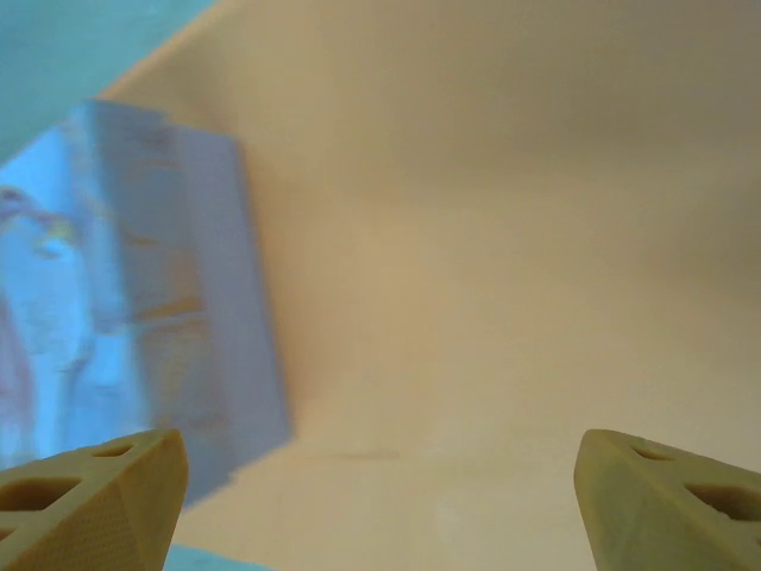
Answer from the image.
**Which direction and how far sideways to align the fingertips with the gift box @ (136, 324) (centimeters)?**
My estimate is 8.8 centimeters left.

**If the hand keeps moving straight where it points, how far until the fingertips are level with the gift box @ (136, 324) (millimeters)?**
That'd be 72 millimeters.

